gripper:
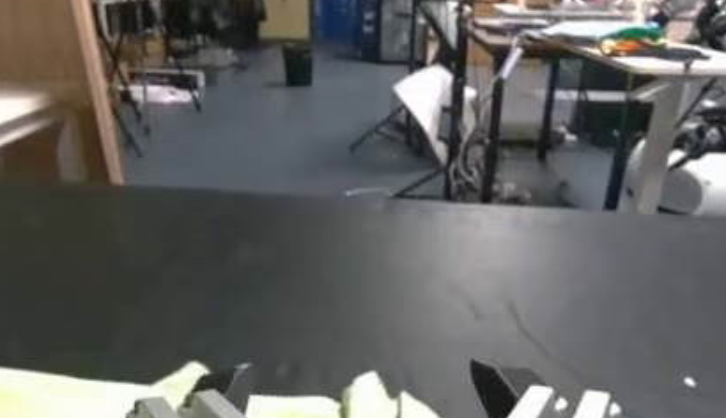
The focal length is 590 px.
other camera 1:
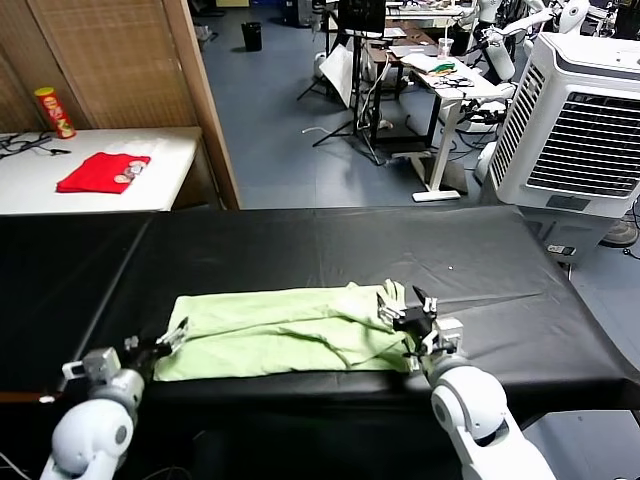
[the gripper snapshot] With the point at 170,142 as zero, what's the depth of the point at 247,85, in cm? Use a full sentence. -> Taking the point at 170,142 as the reference, the point at 247,85 is farther away by 162 centimetres.
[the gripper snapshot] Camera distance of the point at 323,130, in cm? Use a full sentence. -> Relative to the camera, the point at 323,130 sits at a depth of 389 centimetres.
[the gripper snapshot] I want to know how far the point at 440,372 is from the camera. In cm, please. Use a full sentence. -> The point at 440,372 appears at a camera distance of 35 centimetres.
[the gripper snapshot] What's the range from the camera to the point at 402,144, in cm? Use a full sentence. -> The camera is separated from the point at 402,144 by 362 centimetres.
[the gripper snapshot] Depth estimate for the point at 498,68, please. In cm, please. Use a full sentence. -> In camera coordinates, the point at 498,68 has a depth of 219 centimetres.
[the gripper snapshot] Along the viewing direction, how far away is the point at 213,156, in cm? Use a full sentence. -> The point at 213,156 sits 339 centimetres from the camera.
